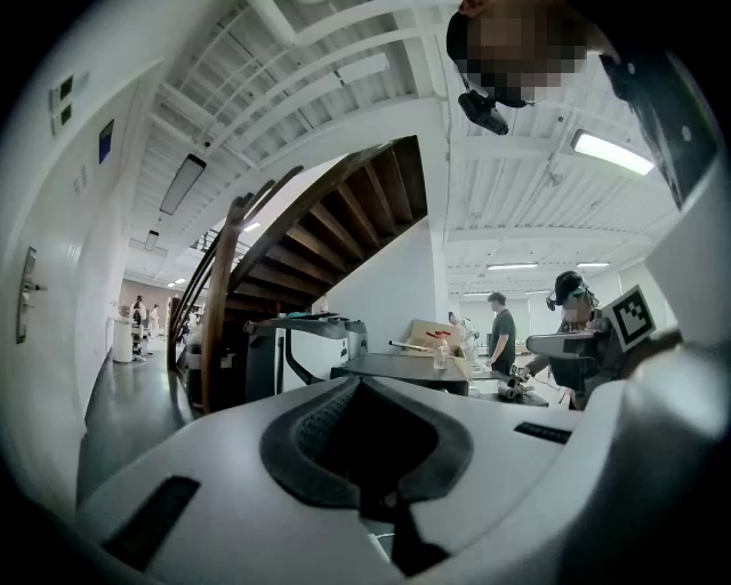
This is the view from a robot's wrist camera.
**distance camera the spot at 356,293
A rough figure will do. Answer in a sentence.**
The image puts the spot at 356,293 at a depth of 8 feet.

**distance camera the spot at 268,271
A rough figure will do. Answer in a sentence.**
The image puts the spot at 268,271 at a depth of 5 feet.

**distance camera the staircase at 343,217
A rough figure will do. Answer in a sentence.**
The image puts the staircase at 343,217 at a depth of 5 feet.

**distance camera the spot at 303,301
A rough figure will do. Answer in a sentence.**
The image puts the spot at 303,301 at a depth of 8 feet.

